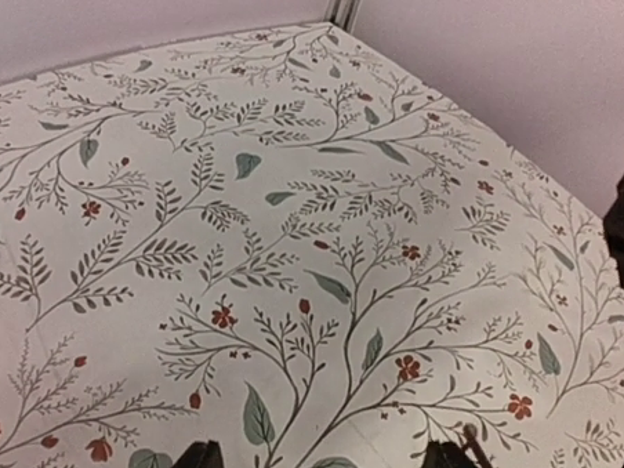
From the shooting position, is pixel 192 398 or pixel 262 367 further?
pixel 262 367

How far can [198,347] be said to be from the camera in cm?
23.3

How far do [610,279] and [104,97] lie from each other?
0.461 m

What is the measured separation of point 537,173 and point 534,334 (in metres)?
0.214

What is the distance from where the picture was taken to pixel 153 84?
385 mm

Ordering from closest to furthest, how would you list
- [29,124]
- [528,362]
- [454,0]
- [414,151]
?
1. [528,362]
2. [29,124]
3. [414,151]
4. [454,0]

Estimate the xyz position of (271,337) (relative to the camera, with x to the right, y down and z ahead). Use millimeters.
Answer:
(-22, 55, 247)

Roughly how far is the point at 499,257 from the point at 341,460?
201 mm

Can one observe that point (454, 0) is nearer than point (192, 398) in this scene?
No

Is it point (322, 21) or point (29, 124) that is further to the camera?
point (322, 21)

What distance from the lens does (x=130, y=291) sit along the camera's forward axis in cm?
24.4

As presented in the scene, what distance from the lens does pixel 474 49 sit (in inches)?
20.03

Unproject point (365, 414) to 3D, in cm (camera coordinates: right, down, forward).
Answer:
(2.7, 9.2, 22.8)

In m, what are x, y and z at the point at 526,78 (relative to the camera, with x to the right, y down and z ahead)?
(0.242, -0.176, 0.475)

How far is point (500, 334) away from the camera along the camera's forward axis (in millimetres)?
284

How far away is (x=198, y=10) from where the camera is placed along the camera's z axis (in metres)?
0.472

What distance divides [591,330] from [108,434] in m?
0.324

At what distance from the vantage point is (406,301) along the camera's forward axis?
286 mm

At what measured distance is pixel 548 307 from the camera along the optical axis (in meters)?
0.312

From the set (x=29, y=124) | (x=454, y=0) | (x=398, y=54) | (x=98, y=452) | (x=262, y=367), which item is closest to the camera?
(x=98, y=452)

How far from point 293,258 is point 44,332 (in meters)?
0.152

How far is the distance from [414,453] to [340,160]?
229mm

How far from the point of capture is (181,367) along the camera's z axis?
0.223 m
